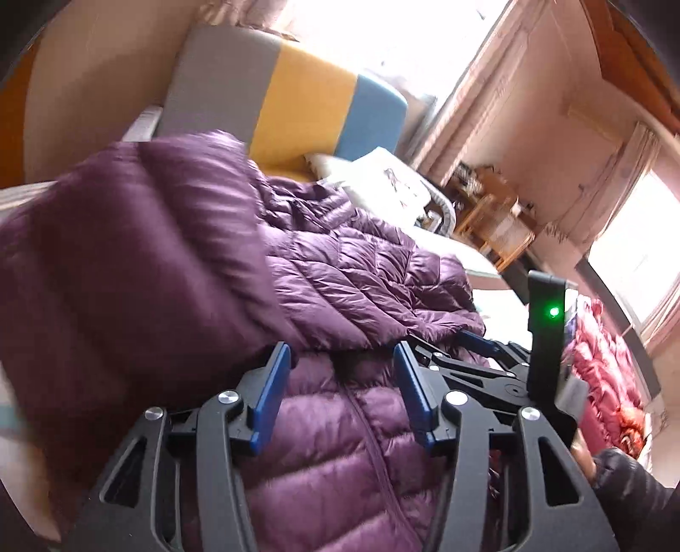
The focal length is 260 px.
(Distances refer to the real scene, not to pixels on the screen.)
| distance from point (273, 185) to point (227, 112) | 66.9 cm |
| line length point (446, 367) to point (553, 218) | 297.9 cm |
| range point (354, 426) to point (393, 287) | 16.4 cm |
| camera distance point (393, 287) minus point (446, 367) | 11.8 cm |
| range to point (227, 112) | 73.7 cm |
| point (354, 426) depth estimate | 17.5 cm |
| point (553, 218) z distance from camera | 203.4 cm |
